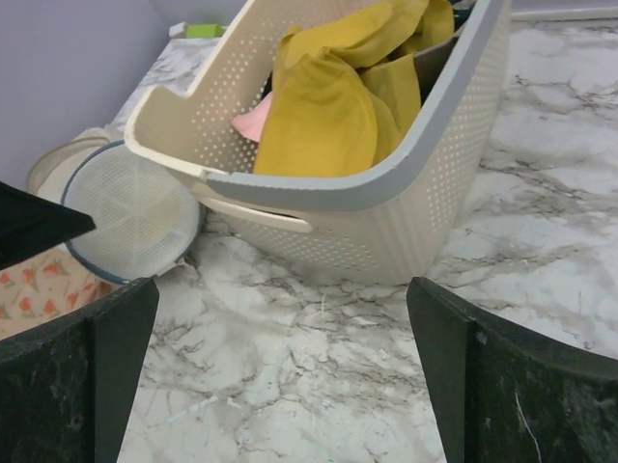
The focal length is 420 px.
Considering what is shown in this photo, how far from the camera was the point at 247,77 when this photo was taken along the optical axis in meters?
0.472

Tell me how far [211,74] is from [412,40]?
7.94 inches

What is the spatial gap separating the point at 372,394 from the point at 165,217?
298 mm

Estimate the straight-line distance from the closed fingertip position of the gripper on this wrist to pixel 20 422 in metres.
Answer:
0.087

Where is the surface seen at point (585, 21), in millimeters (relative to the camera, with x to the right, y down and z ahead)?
(317, -241, 484)

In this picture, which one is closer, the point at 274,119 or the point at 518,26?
the point at 274,119

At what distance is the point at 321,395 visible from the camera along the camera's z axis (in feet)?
1.262

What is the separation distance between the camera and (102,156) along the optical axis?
0.476 meters

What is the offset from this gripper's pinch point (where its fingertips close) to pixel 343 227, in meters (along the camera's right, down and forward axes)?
(0.036, -0.023, 0.162)

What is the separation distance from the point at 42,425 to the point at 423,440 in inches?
12.74

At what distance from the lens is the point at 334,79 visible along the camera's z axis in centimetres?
36.2

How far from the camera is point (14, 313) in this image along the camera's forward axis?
0.560 m

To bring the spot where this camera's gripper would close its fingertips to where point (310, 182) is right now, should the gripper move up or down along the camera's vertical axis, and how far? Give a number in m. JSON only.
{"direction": "up", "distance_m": 0.049}

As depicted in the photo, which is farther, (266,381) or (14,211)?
(266,381)

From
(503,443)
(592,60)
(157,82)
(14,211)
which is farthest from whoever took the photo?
(157,82)

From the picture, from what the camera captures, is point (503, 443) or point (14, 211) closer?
point (503, 443)

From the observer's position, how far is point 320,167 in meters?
0.387

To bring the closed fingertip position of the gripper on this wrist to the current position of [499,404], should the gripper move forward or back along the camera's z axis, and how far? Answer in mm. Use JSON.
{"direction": "back", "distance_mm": 65}

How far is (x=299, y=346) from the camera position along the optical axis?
41.5cm

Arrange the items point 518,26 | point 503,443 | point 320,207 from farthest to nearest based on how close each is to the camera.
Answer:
1. point 518,26
2. point 320,207
3. point 503,443

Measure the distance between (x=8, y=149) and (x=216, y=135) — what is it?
43.8 centimetres

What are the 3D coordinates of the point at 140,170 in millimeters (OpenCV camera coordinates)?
(-198, -72, 486)

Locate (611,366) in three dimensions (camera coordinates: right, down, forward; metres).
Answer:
(0.053, 0.024, 0.074)

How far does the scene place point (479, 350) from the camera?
9.3 cm

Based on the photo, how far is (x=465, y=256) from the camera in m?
0.401

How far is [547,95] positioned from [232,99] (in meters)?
0.341

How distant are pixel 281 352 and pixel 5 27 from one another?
647mm
